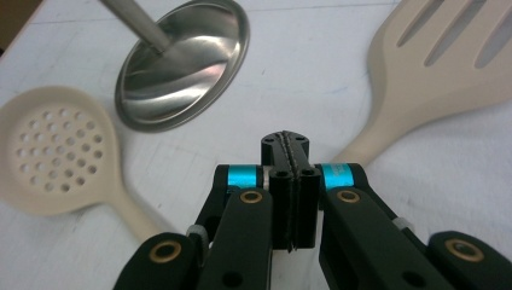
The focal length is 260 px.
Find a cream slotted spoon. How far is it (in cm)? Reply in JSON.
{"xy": [60, 178], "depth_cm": 21.2}
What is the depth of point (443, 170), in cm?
12.1
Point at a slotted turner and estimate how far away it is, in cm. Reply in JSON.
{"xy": [422, 93], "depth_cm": 13.7}
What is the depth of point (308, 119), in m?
0.16
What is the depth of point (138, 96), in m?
0.23
